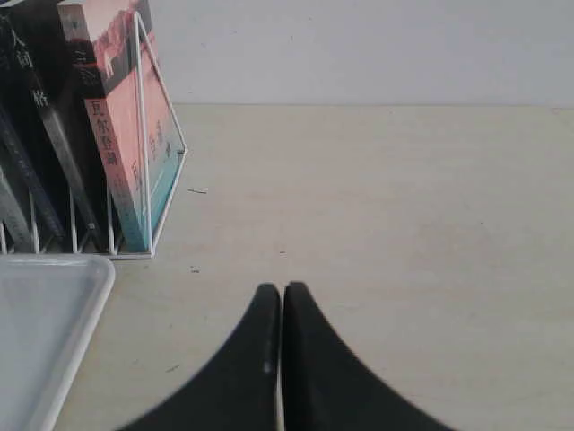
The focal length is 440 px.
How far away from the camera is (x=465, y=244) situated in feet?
1.331

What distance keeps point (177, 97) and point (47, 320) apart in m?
0.409

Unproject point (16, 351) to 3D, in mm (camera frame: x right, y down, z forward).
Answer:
(-192, 111, 318)

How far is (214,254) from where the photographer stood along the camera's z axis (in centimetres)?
39.9

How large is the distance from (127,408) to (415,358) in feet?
0.635

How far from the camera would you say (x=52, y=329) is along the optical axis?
1.096 feet

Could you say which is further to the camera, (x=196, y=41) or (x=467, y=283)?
(x=196, y=41)

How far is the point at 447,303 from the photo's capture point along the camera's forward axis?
0.349 meters

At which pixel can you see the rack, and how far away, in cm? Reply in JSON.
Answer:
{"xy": [165, 179], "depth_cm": 47.2}

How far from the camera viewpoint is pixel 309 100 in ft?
2.169

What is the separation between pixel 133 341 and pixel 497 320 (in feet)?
0.889

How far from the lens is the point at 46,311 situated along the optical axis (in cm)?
34.8

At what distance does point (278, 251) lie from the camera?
400mm

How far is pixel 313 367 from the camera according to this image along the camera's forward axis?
0.077 m

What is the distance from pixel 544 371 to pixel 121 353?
291mm

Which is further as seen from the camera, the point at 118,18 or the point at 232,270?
the point at 232,270

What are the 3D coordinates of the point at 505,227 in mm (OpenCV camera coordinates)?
(209, 30, 425)

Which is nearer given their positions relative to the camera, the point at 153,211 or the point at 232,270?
the point at 232,270
